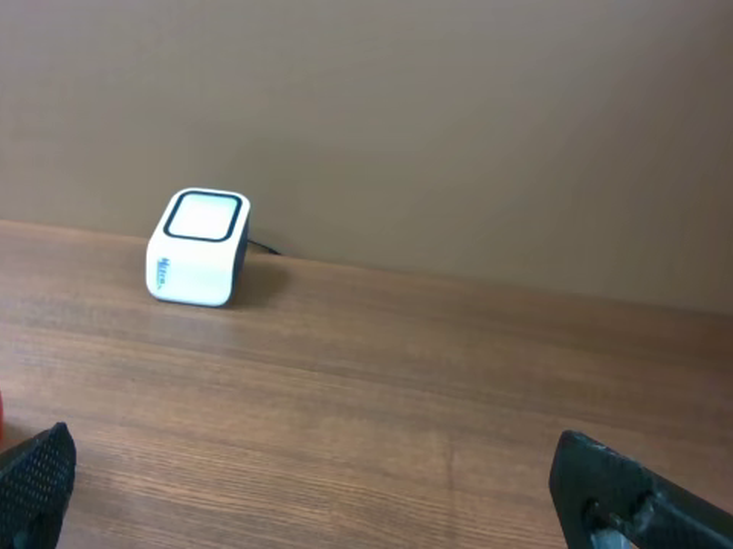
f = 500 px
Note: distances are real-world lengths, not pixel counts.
need distance the point at (394,407) to the point at (513,266)
Use a full sentence. -> A straight line from the point at (394,407) to the point at (513,266) would be 31.1 centimetres long.
what's the real distance the point at (570,263) to the point at (121,519)
Use a full sentence. -> distance from the point at (570,263) to the point at (121,519) is roughly 55.4 centimetres
Figure out whether the point at (121,519) or the point at (513,266) is nearer the camera. Use a full sentence. -> Looking at the point at (513,266) and the point at (121,519), what sits nearer the lens is the point at (121,519).
How far is the point at (284,81) to the point at (510,374)? Use a full sentence. -> Measured point to point, the point at (284,81) and the point at (510,374) are 38.8 centimetres apart.
